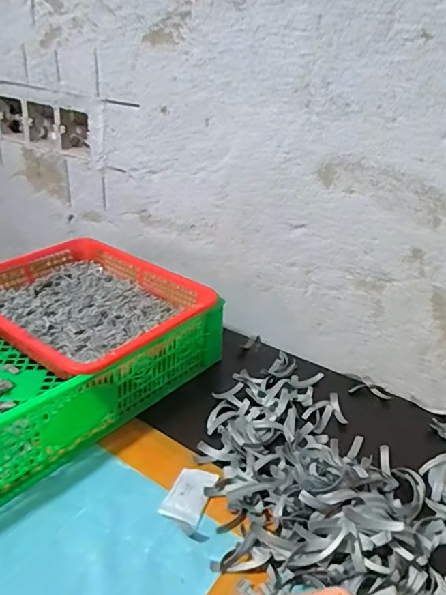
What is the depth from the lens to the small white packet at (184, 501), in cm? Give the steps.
Opposite edges: (212, 472), (185, 533)
Real span across the view ≈ 6.7 cm
Span in the image = √((212 - 185)² + (533 - 472)²) = 67 px
Focal length ≈ 470 px
Depth = focal length × real span / span in the image = 470 × 6.7 / 67 = 47.0 cm
